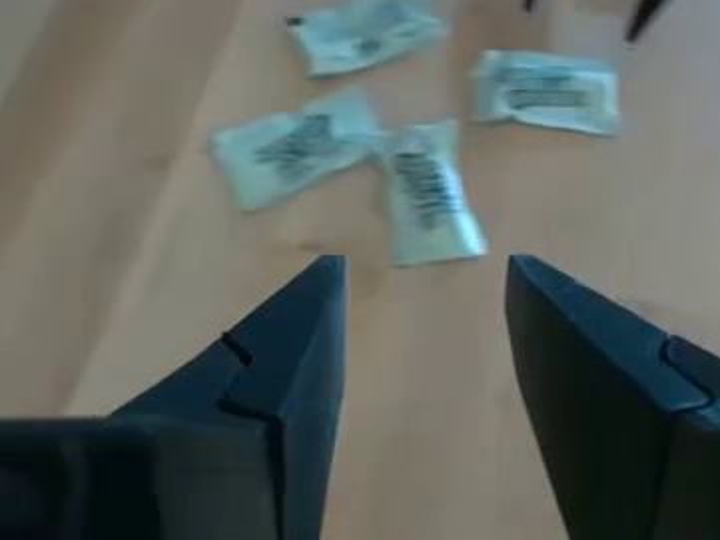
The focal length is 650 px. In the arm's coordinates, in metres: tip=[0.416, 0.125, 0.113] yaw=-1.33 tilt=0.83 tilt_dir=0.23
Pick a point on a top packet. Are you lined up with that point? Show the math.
Top packet: at (545, 90)
Going straight down, the gripper lands at: (406, 398)
Offset right in the image ≈ 0.059 m
Offset up in the image ≈ 0.122 m
Image right, in the arm's axes = (cos(yaw), sin(yaw)) = (cos(-1.33), sin(-1.33)) = (0.238, -0.971)
Image up, in the arm's axes = (-sin(yaw), cos(yaw)) = (0.971, 0.238)
Move = offset right × image right + offset up × image up = 0.059 × (0.238, -0.971) + 0.122 × (0.971, 0.238) = (0.133, -0.028) m
Target = tip + move = (0.416, 0.125) + (0.133, -0.028) = (0.549, 0.097) m
Length of the move = √(0.133² + (-0.028)²) = 0.136 m
Lined up (within 0.02 m)? 0.136 ≥ 0.02, so no
